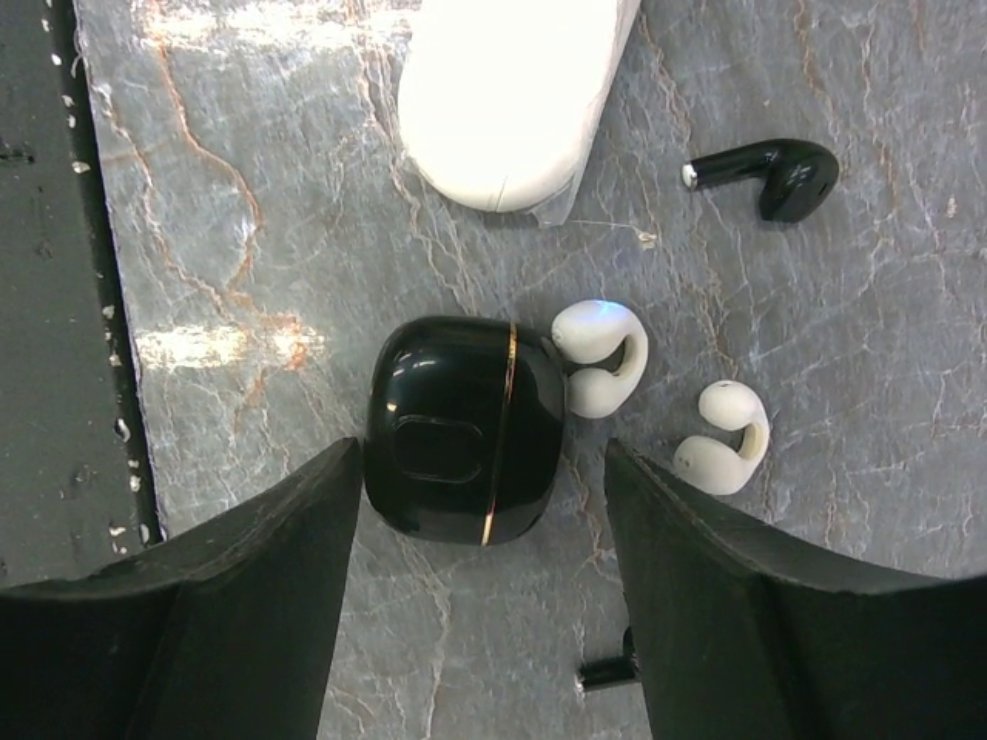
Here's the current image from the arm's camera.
[request] Can I get the width of the black charging case at <468, 396> (mm)?
[reply] 42 millimeters
[request] how far away is the black earbud at <799, 170> from the camera in this shot
In mm, please.
[reply] 127 millimeters
[request] Tell me how far into the scene the black charging case at <468, 396> sits, measured from the camera. In mm, please.
[reply] 126 millimeters
